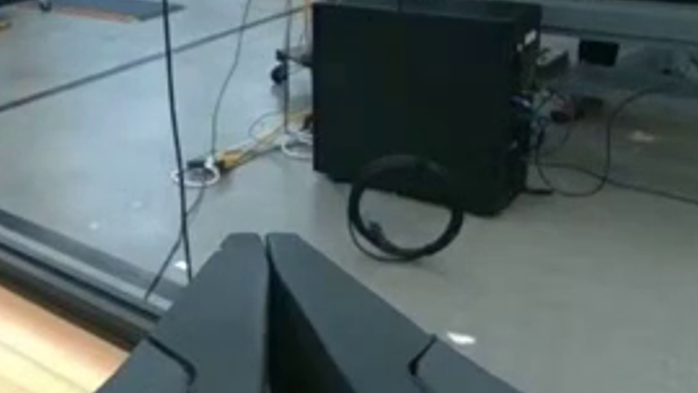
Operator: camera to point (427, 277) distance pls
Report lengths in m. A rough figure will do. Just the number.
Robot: 2.2
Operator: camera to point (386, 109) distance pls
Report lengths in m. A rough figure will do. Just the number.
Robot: 2.5
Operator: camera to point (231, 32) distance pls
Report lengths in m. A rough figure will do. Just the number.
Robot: 4.2
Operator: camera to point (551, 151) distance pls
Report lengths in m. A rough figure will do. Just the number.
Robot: 3.0
